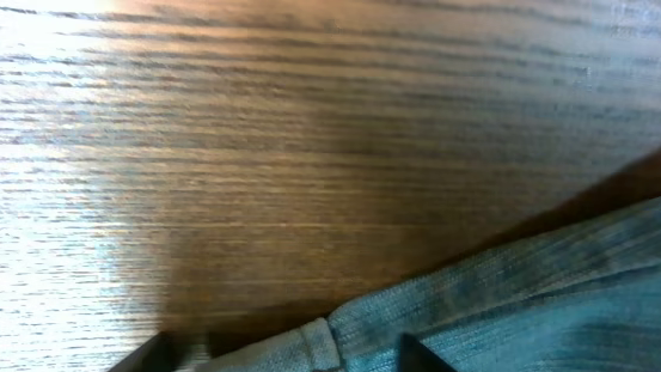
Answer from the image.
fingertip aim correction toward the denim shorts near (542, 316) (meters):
right by 0.067; up by 0.005
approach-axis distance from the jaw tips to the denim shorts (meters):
0.007
